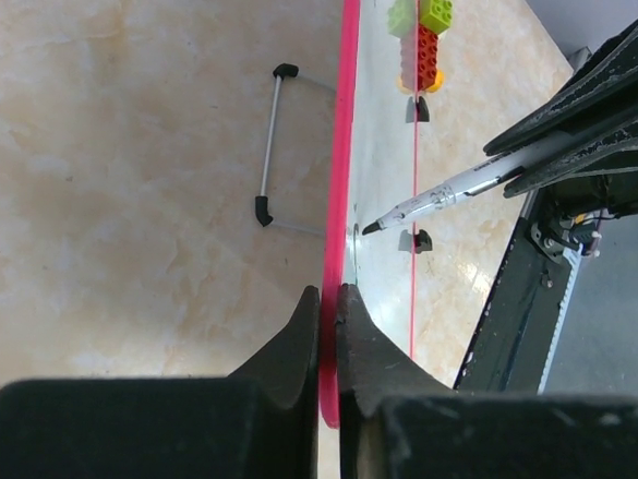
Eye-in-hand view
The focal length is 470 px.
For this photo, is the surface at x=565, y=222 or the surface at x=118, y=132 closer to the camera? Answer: The surface at x=118, y=132.
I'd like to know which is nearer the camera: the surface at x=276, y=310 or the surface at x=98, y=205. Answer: The surface at x=98, y=205.
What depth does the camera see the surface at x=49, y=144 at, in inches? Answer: 12.9 inches.
